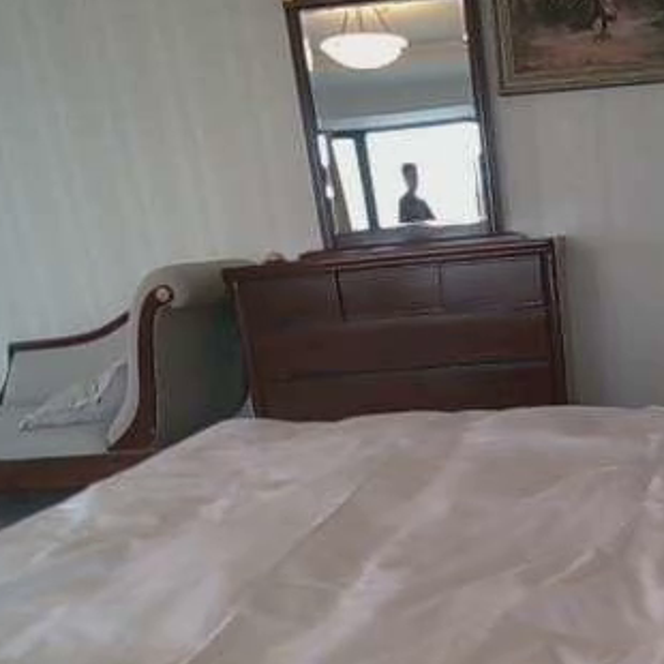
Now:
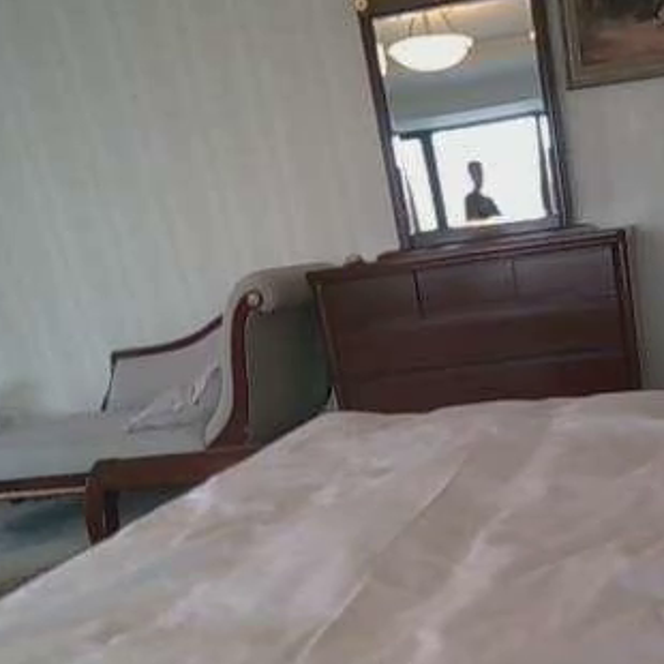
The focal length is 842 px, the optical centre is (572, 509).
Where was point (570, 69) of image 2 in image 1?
[503, 75]
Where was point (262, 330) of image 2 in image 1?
[172, 327]
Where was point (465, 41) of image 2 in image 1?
[399, 42]
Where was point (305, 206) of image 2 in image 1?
[224, 201]
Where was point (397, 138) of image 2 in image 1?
[326, 136]
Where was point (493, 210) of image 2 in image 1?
[427, 214]
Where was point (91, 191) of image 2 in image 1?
out of view
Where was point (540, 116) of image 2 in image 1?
[473, 122]
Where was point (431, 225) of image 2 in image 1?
[362, 226]
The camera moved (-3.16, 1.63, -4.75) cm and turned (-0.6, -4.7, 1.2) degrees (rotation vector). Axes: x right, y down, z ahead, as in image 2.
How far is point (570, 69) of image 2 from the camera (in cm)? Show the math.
Match in image 1: (503, 75)
Lens distortion: small
Corrected for the turn = (503, 75) rotated by (0.6, 4.7, -1.2) degrees = (563, 66)
Disparity in x = 563 - 570 = -7 px, too small to triangulate
Depth by eye ~ 315.9 cm
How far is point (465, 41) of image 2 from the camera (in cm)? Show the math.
Match in image 1: (399, 42)
Lens distortion: small
Corrected for the turn = (399, 42) rotated by (0.6, 4.7, -1.2) degrees = (459, 40)
Disparity in x = 459 - 465 = -6 px, too small to triangulate
Depth by eye ~ 314.2 cm
